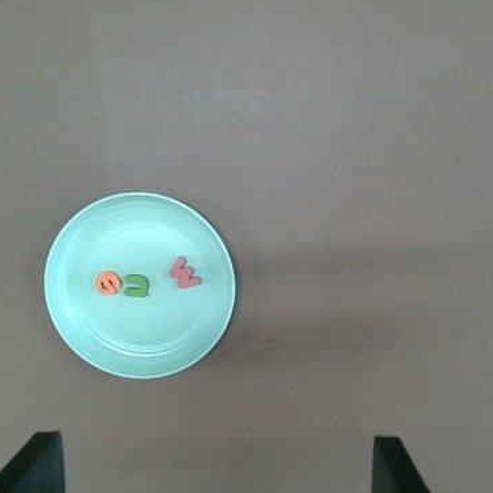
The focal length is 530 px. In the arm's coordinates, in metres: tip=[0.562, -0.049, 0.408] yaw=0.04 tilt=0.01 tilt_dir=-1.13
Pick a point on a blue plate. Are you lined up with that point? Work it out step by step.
Blue plate: at (140, 280)
Where the gripper would land: (241, 261)
Gap right in the picture ≈ -0.108 m
Gap up in the picture ≈ -0.018 m
Picture right, in the arm's axes = (cos(yaw), sin(yaw)) = (cos(0.04), sin(0.04)) = (0.999, 0.040)
Picture up, in the arm's axes = (-sin(yaw), cos(yaw)) = (-0.040, 0.999)
Move = gap right × picture right + gap up × picture up = -0.108 × (0.999, 0.040) + (-0.018) × (-0.040, 0.999) = (-0.107, -0.022) m
Goal = tip + move = (0.562, -0.049) + (-0.107, -0.022) = (0.455, -0.071) m
Length of the move = √((-0.107)² + (-0.022)²) = 0.109 m
Lined up (within 0.02 m)? 0.109 ≥ 0.02, so no
